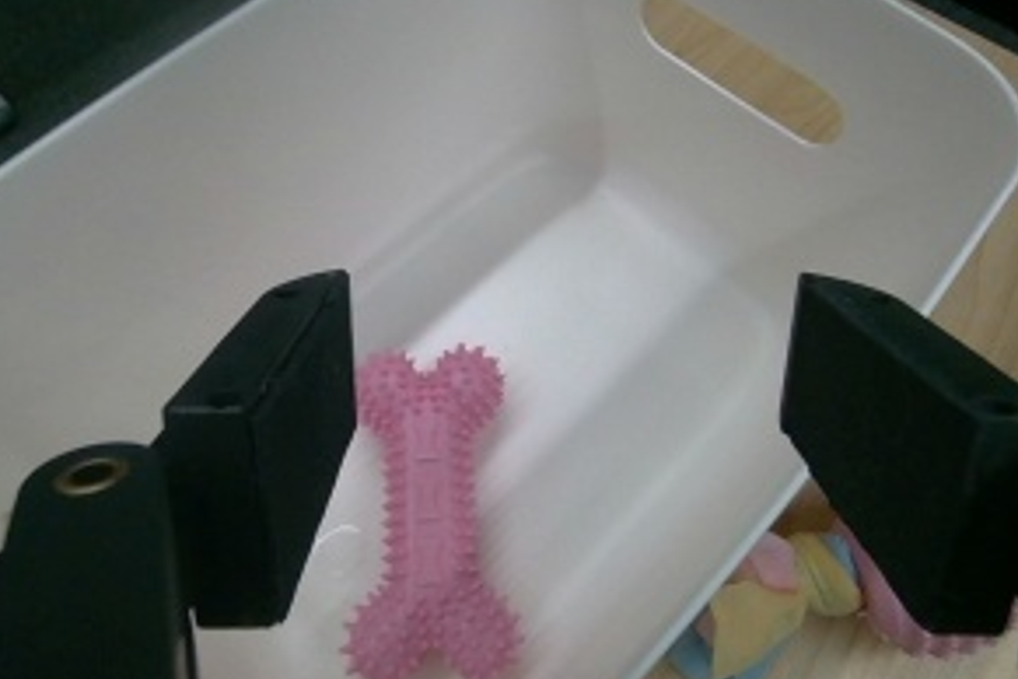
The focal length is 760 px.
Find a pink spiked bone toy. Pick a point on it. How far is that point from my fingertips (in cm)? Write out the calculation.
Where the fingertips would meet: at (561, 334), depth ≈ 11.4 cm
Pink spiked bone toy: at (432, 607), depth ≈ 24.4 cm
Ahead = object depth - fingertip depth = 24.4 - 11.4 = 13.0 cm
Right of the fingertips ≈ -3.1 cm
Down from the fingertips ≈ 9.6 cm
Straight-line distance = √(ahead² + right² + down²) = √(13.0² + (-3.1)² + 9.6²) = 16.5 cm
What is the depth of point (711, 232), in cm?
32.6
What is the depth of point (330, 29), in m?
0.234
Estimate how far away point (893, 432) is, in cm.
8.0
